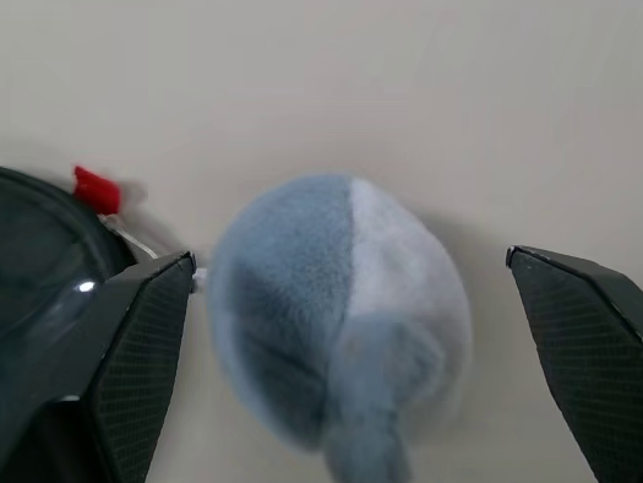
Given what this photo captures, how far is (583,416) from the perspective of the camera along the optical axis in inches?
3.15

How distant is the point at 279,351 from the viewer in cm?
9.8

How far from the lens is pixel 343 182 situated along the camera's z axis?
4.58 inches

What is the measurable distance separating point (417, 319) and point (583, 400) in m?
0.031

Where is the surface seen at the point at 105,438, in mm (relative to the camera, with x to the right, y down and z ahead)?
(-28, 26, 62)

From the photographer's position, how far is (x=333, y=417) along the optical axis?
3.67 inches

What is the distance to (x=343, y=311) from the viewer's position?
0.098 metres

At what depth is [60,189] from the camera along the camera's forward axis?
170 mm

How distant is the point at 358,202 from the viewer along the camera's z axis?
0.111 meters

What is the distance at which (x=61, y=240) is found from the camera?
16.2 centimetres

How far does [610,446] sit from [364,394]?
39 millimetres

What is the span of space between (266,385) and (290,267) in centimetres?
2.4

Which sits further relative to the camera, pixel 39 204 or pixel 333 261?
pixel 39 204

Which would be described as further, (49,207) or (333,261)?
(49,207)

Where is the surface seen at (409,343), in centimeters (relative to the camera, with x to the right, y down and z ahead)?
(1.7, 2.0, 9.4)

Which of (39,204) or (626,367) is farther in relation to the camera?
(39,204)

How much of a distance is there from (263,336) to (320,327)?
0.012 m

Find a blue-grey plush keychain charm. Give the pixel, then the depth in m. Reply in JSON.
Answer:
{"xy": [334, 310], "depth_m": 0.098}
